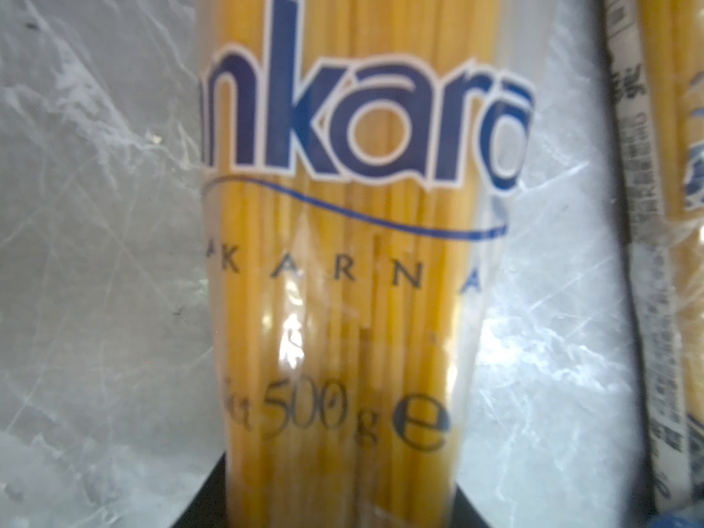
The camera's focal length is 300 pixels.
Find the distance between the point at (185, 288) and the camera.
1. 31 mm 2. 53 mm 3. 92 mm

3.

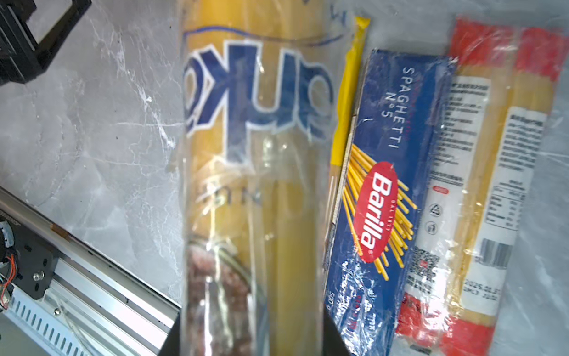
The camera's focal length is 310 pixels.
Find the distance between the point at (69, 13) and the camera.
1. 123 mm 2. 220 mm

2.

